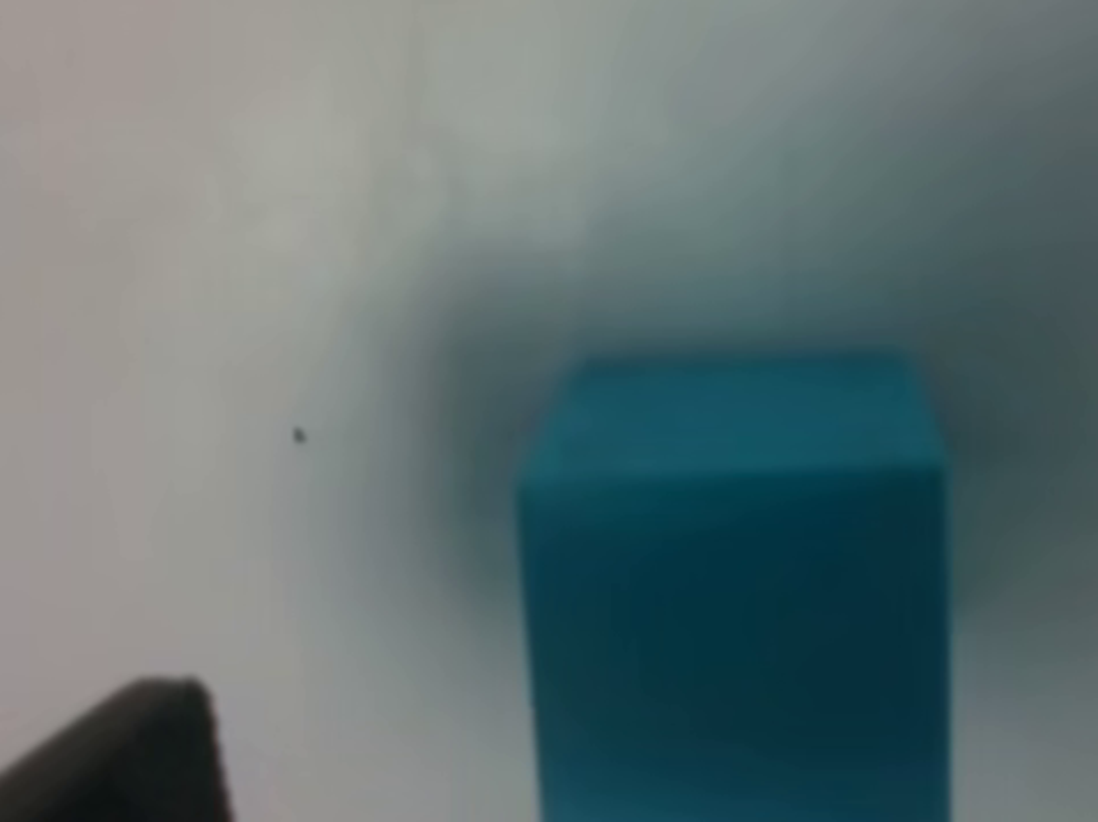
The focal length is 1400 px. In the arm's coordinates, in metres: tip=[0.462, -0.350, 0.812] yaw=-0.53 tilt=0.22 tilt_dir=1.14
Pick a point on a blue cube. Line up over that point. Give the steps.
Blue cube: at (738, 605)
Going straight down, the gripper lands at: (764, 693)
Error right in the image ≈ -0.002 m
Error up in the image ≈ 0.008 m
Image right, in the arm's axes = (cos(yaw), sin(yaw)) = (cos(-0.53), sin(-0.53)) = (0.863, -0.506)
Image up, in the arm's axes = (-sin(yaw), cos(yaw)) = (0.506, 0.863)
Move = error right · image right + error up · image up = -0.002 · (0.863, -0.506) + 0.008 · (0.506, 0.863) = (0.002, 0.008) m
New position = tip + move = (0.462, -0.350) + (0.002, 0.008) = (0.464, -0.342) m
Distance to move = √(0.002² + 0.008²) = 0.008 m
Lined up to begin with (within 0.02 m)? 0.008 < 0.02, so yes
